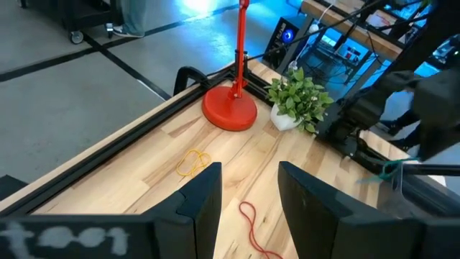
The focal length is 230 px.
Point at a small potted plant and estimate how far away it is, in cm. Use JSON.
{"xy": [297, 98], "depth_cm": 54.0}
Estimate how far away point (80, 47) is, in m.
1.925
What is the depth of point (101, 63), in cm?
188.4
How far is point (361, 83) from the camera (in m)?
1.725
